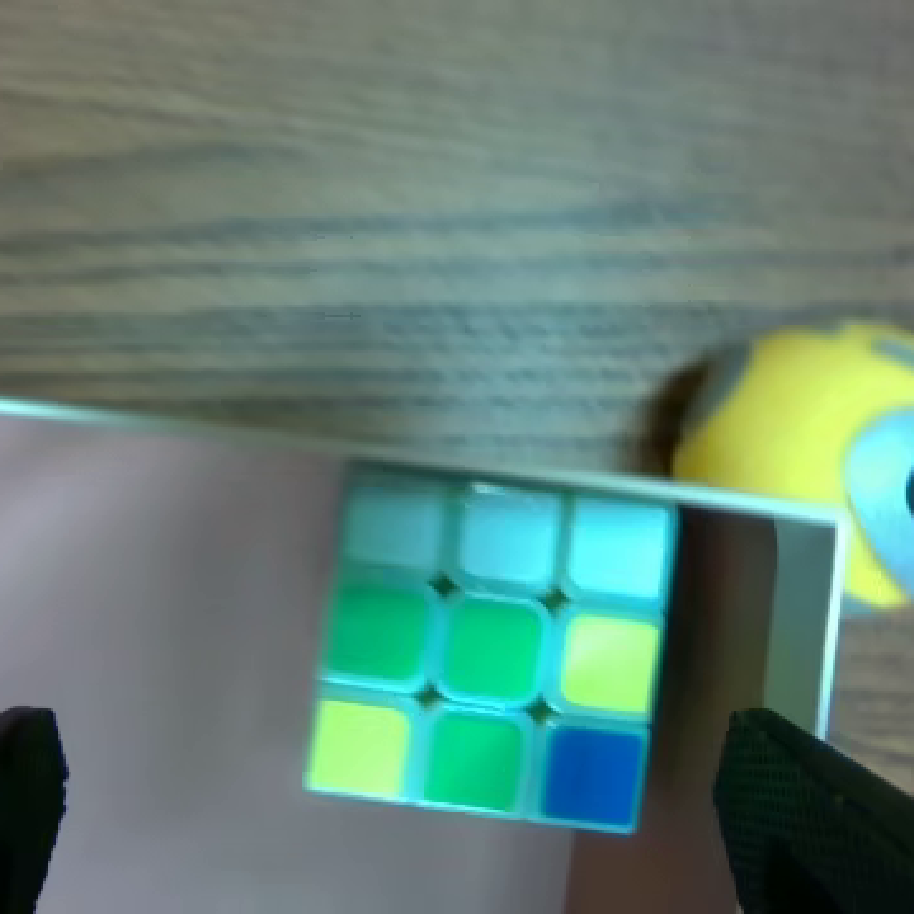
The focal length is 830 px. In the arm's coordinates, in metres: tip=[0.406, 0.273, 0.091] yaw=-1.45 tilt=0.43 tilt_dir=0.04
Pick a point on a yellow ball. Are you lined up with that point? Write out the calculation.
Yellow ball: pixel (836, 420)
Going straight down, the gripper lands at: (366, 663)
Offset right in the picture ≈ 0.081 m
Offset up in the picture ≈ 0.042 m
Picture right, in the arm's axes = (cos(yaw), sin(yaw)) = (cos(-1.45), sin(-1.45)) = (0.121, -0.993)
Picture up, in the arm's axes = (-sin(yaw), cos(yaw)) = (0.993, 0.121)
Move = offset right × picture right + offset up × picture up = 0.081 × (0.121, -0.993) + 0.042 × (0.993, 0.121) = (0.052, -0.075) m
Target = tip + move = (0.406, 0.273) + (0.052, -0.075) = (0.458, 0.198) m
Length of the move = √(0.052² + (-0.075)²) = 0.091 m
Lined up (within 0.02 m)? 0.091 ≥ 0.02, so no
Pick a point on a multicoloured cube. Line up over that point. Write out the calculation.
Multicoloured cube: pixel (488, 674)
Going straight down, the gripper lands at: (366, 663)
Offset right in the picture ≈ 0.020 m
Offset up in the picture ≈ -0.001 m
Picture right, in the arm's axes = (cos(yaw), sin(yaw)) = (cos(-1.45), sin(-1.45)) = (0.121, -0.993)
Picture up, in the arm's axes = (-sin(yaw), cos(yaw)) = (0.993, 0.121)
Move = offset right × picture right + offset up × picture up = 0.020 × (0.121, -0.993) + (-0.001) × (0.993, 0.121) = (0.001, -0.020) m
Target = tip + move = (0.406, 0.273) + (0.001, -0.020) = (0.407, 0.253) m
Length of the move = √(0.001² + (-0.020)²) = 0.02002 m
Lined up to begin with (within 0.02 m)? 0.02002 ≥ 0.02, so no
